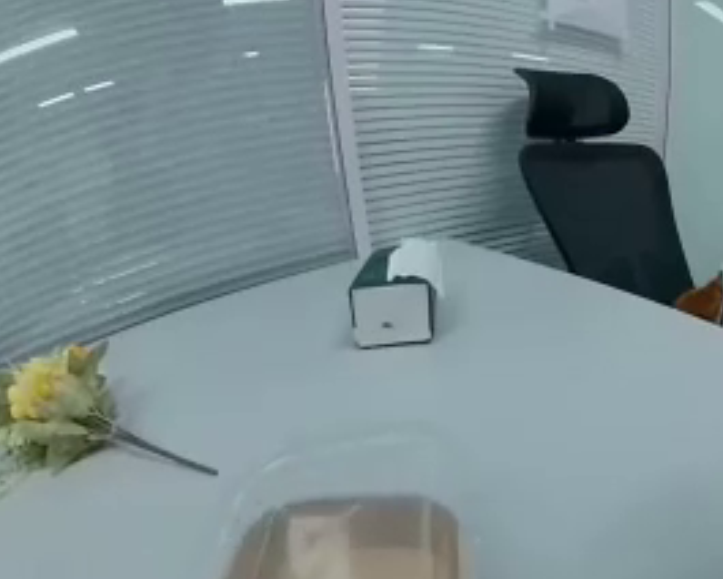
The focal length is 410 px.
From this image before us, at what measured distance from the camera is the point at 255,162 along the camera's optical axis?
793mm

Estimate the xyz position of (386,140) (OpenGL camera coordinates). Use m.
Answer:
(0.042, 0.303, -0.863)

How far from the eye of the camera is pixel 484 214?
3.246ft

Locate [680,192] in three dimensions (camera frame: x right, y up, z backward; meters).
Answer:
(1.155, 0.443, -1.293)

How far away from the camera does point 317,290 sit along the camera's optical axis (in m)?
0.717

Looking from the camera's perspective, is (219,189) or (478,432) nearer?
(478,432)

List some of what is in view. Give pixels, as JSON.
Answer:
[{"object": "shallow tan tray", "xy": [326, 561]}]

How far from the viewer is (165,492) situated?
1.024ft

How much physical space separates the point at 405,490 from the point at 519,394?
0.142 meters

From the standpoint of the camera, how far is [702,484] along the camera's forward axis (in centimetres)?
18.5

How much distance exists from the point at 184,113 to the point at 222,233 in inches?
8.67

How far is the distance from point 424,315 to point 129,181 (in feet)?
1.925

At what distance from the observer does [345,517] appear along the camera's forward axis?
19.2 cm

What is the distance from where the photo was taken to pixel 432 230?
3.107 feet

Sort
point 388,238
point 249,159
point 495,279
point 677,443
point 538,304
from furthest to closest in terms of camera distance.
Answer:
point 388,238, point 249,159, point 495,279, point 538,304, point 677,443

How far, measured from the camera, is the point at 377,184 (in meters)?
0.879

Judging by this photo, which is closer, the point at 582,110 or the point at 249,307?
the point at 249,307

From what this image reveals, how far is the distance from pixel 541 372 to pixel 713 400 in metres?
0.161
